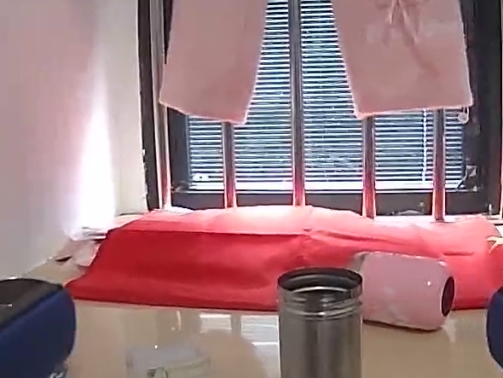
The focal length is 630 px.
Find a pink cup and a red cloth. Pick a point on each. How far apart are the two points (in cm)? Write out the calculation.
Pink cup: pixel (407, 293), depth ≈ 67.0 cm
Red cloth: pixel (170, 258), depth ≈ 90.2 cm
Difference in the image plane ≈ 30.2 cm
Depth difference = 90.2 - 67.0 = 23.2 cm
Total distance = √(difference in the image plane² + depth difference²) = √(30.2² + 23.2²) = 38.1 cm
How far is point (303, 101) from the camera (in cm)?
115.1
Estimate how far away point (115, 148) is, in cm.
128.9
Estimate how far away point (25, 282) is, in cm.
53.5
